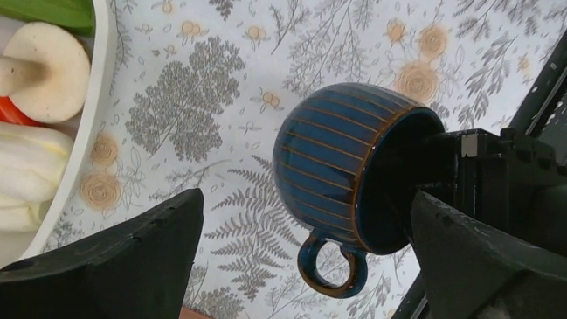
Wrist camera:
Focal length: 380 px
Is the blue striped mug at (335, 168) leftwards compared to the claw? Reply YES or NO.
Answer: NO
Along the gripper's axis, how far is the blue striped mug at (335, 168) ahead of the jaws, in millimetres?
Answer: Ignoring sideways offset, the blue striped mug at (335, 168) is ahead of the fingertips along the gripper's pointing direction by 16 mm.
